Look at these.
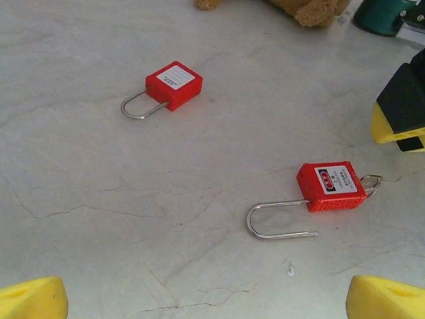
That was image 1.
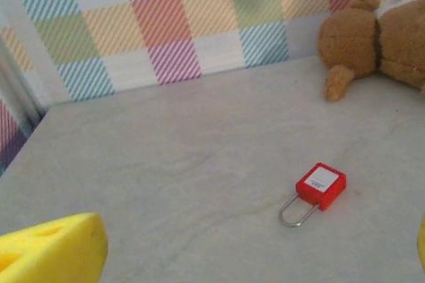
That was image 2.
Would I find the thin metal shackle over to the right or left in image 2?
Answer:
right
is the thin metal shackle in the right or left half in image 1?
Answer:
left
